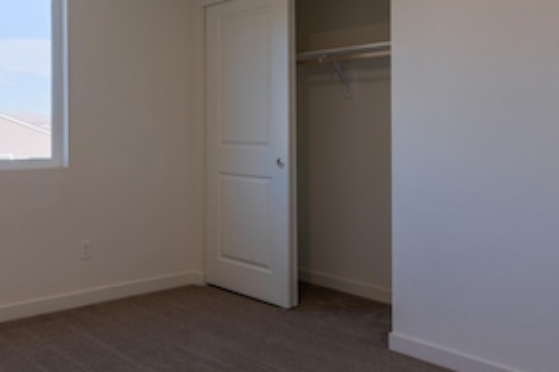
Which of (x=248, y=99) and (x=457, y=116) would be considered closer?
(x=457, y=116)

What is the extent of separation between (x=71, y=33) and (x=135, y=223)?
1.38 metres

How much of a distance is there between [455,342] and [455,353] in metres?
0.05

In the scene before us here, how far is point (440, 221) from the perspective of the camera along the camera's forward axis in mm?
3179

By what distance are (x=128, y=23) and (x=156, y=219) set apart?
1.41 metres

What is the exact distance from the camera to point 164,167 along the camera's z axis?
4.22 metres

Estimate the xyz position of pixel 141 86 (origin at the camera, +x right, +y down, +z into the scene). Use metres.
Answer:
(-0.98, -0.71, 4.03)

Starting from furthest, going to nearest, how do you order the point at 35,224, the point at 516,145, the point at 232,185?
1. the point at 232,185
2. the point at 35,224
3. the point at 516,145

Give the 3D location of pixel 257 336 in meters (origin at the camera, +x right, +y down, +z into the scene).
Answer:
(-0.14, 0.84, 3.39)

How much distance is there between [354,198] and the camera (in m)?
4.43

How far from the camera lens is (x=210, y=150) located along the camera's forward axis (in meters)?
4.38

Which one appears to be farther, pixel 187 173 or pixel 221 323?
pixel 187 173

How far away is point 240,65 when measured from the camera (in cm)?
411

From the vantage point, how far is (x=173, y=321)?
3.56 meters

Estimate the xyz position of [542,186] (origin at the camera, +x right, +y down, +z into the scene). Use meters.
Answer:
(1.10, -0.01, 2.85)

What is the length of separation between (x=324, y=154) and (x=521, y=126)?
6.08 ft

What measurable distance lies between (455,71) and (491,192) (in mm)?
604

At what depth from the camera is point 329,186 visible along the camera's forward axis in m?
4.57

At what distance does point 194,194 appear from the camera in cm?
445

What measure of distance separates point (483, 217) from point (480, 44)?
0.81 metres

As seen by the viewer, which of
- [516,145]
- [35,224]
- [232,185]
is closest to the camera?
[516,145]

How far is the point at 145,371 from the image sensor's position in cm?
280

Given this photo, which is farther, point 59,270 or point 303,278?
point 303,278
